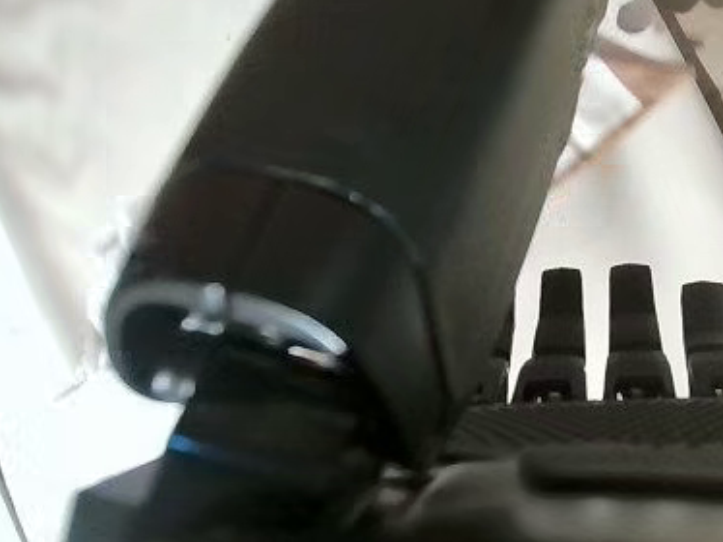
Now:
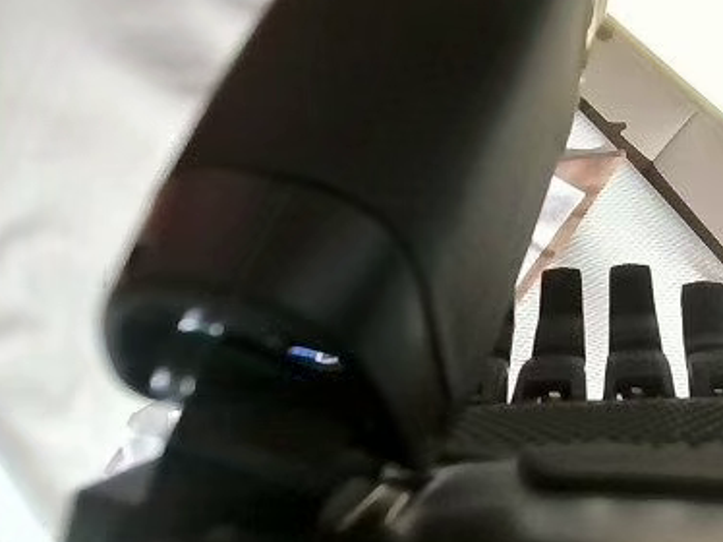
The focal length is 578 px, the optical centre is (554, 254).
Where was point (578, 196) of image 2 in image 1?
[634, 104]
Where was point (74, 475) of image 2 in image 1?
[77, 261]
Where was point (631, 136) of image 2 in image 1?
[705, 56]
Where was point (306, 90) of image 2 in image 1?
on the gripper
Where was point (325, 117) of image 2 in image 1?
on the gripper
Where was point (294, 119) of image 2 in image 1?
on the gripper
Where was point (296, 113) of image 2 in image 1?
on the gripper
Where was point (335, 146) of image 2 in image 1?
on the gripper
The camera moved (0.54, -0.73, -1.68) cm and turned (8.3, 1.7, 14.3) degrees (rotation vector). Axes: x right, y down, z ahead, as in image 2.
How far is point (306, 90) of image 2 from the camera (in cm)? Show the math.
Match in image 1: it moves with the camera, so can't triangulate
Depth ~ 5.6 cm
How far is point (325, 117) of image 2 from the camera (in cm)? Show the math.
Match in image 1: it moves with the camera, so can't triangulate
Depth ~ 5.5 cm
